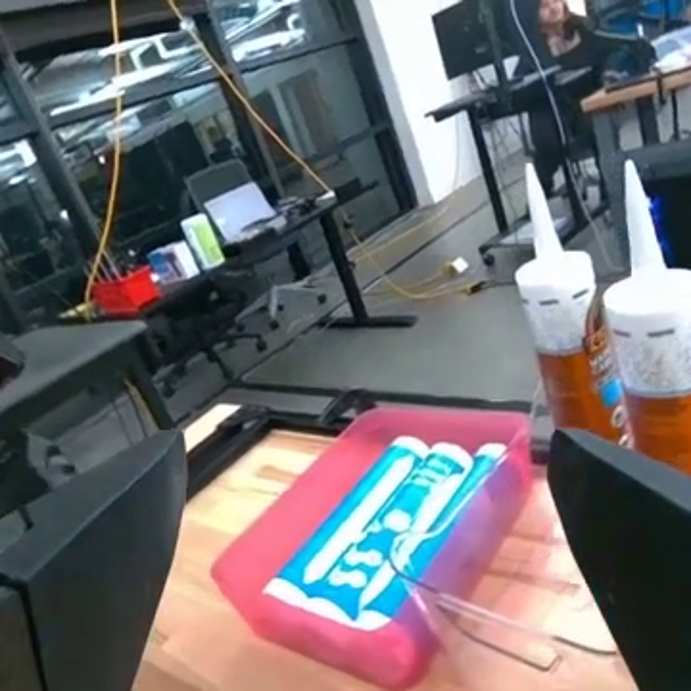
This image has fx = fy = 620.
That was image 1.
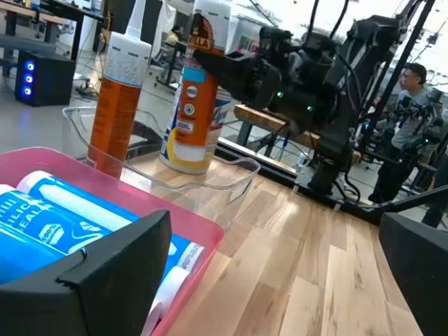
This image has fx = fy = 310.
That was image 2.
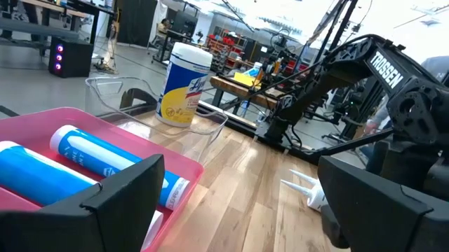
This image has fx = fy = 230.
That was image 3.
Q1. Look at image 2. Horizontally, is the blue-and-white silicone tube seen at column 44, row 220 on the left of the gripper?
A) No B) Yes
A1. B)

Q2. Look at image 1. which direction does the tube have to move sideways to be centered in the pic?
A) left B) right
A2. A)

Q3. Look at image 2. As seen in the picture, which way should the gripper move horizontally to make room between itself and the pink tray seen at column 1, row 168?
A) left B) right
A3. B)

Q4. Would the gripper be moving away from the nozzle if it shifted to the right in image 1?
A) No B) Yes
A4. A)

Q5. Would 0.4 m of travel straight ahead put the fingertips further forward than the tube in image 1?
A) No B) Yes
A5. B)

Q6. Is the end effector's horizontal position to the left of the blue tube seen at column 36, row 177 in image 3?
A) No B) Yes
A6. A)

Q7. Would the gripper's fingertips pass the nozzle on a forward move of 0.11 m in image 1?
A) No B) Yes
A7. A)

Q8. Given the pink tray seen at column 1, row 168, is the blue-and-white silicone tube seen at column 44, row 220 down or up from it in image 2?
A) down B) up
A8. A)

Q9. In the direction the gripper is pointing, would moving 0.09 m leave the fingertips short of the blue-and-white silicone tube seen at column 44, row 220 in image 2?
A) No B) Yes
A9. B)

